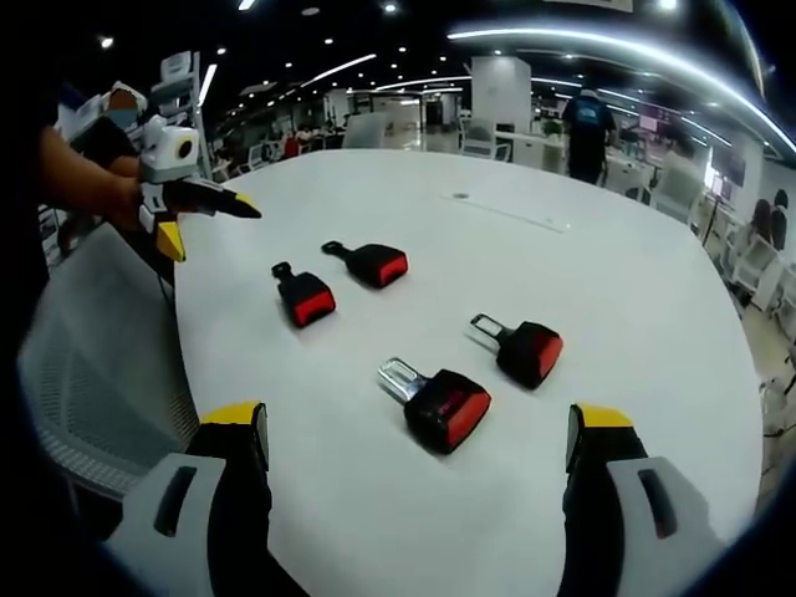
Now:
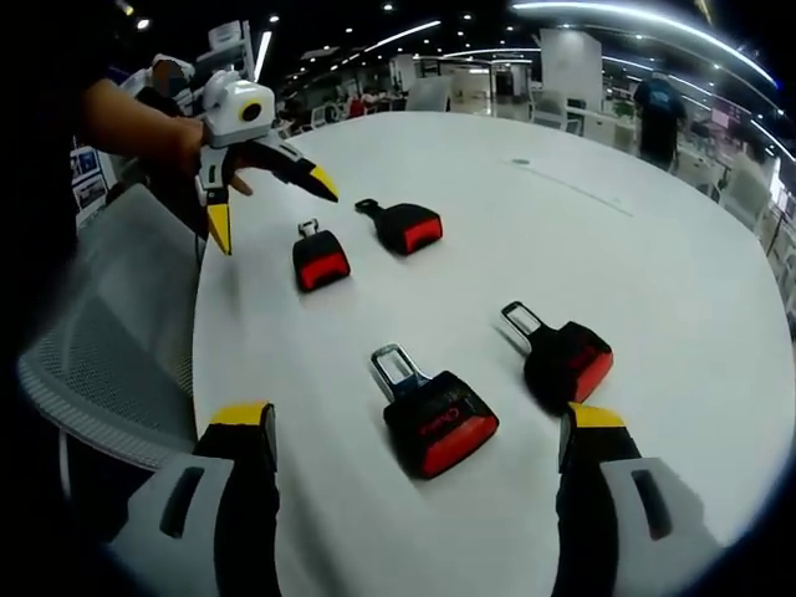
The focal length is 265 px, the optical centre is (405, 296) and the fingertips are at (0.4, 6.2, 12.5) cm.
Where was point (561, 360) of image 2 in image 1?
[524, 347]
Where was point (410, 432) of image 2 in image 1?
[427, 419]
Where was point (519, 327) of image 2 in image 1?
[486, 332]
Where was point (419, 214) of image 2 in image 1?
[388, 253]
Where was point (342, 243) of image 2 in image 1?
[327, 283]
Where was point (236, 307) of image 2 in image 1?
[232, 346]
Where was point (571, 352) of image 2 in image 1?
[530, 341]
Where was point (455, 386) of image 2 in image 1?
[454, 376]
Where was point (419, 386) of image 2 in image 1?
[423, 385]
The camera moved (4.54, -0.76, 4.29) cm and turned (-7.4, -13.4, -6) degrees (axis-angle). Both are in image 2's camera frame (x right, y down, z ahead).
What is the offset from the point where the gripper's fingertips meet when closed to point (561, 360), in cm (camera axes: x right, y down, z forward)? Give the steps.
In image 1: (524, 347)
Lens distortion: too large to triangulate
Estimated depth ≈ 13.2 cm
Right of the camera ≈ 9.1 cm
Down from the camera ≈ 3.7 cm
Offset = (right, down, depth) - fingertips = (9.1, 3.7, 13.2) - (0.4, 6.2, 12.5) = (8.7, -2.5, 0.7) cm
Between the fingers? no
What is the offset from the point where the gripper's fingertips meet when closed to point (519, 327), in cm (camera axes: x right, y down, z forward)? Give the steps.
In image 1: (486, 332)
Lens distortion: too large to triangulate
Estimated depth ≈ 17.2 cm
Right of the camera ≈ 7.9 cm
Down from the camera ≈ 2.2 cm
Offset = (right, down, depth) - fingertips = (7.9, 2.2, 17.2) - (0.4, 6.2, 12.5) = (7.5, -4.0, 4.7) cm
Between the fingers? no
